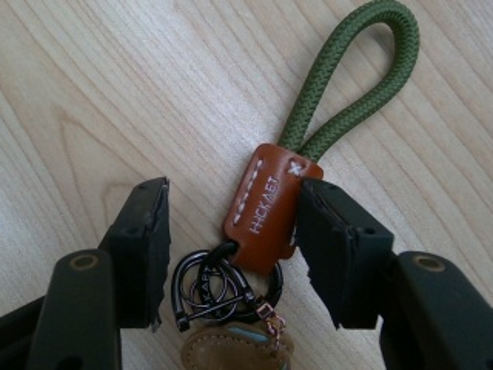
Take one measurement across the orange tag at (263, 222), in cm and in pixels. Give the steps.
Real size ~ 4.1 cm
Opposite edges: (246, 269), (291, 151)
Size in pixels = sqrt((291 - 246)**2 + (269 - 151)**2) = 126 px
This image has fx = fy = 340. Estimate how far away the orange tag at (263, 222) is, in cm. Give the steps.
Distance from the camera = focal length * real size / size in pixels = 340 * 4.1 / 126 = 11.1 cm
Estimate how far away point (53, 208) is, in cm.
11.2
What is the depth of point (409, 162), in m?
0.120
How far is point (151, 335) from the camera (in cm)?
11.1
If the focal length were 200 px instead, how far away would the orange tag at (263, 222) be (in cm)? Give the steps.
Distance from the camera = focal length * real size / size in pixels = 200 * 4.1 / 126 = 6.5 cm
